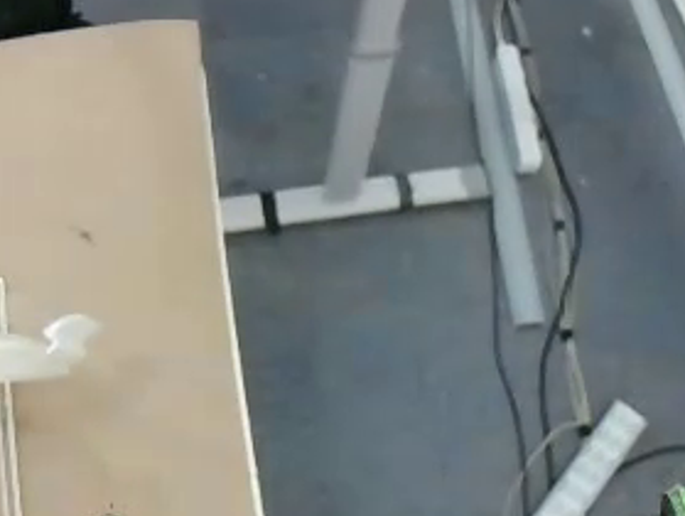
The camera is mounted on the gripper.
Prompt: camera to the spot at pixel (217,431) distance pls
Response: 46.2 centimeters

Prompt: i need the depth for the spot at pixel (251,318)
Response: 147.2 centimeters

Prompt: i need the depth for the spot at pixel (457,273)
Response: 154.9 centimeters

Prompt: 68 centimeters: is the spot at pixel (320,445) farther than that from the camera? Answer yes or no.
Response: yes

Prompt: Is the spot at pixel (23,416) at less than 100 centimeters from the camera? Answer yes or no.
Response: yes

